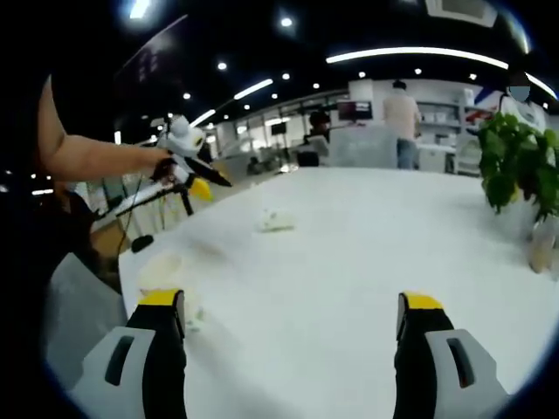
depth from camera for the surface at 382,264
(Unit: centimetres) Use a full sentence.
From the viewpoint of this photo, the surface at 382,264 is 27.8 centimetres away.

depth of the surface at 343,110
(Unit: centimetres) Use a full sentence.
The camera is separated from the surface at 343,110 by 256.9 centimetres.

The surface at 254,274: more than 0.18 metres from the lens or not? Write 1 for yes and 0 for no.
1

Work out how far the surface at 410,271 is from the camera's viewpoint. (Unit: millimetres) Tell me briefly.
The surface at 410,271 is at a depth of 244 millimetres.

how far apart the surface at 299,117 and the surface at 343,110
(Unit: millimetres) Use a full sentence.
The vector from the surface at 299,117 to the surface at 343,110 has a length of 3153 millimetres.

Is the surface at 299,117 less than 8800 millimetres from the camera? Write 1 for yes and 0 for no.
1

